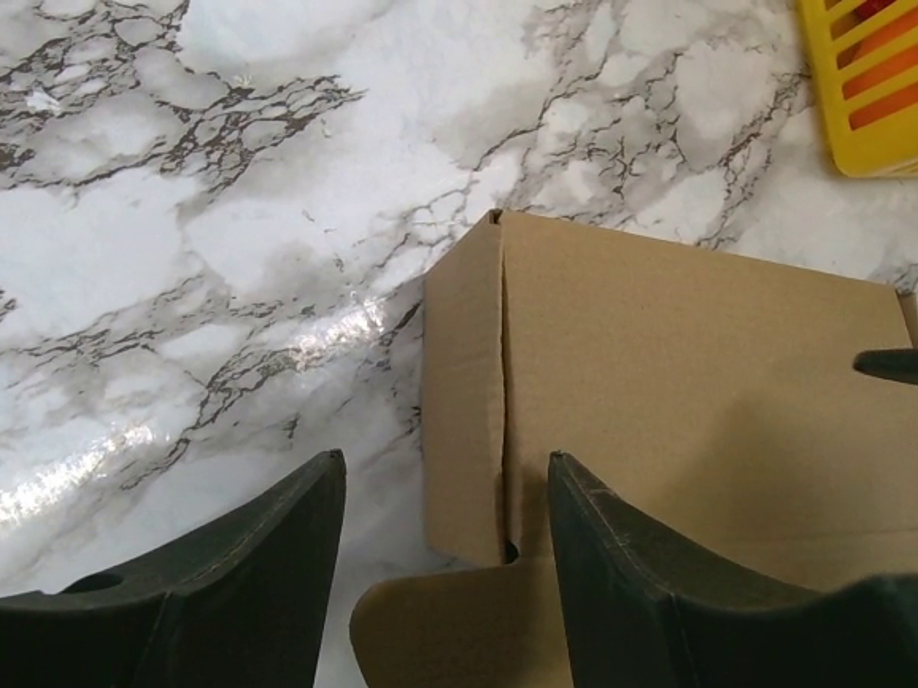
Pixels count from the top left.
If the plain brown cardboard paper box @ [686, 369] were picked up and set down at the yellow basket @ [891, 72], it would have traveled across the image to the right.
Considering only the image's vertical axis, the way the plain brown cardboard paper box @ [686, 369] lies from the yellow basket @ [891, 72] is down.
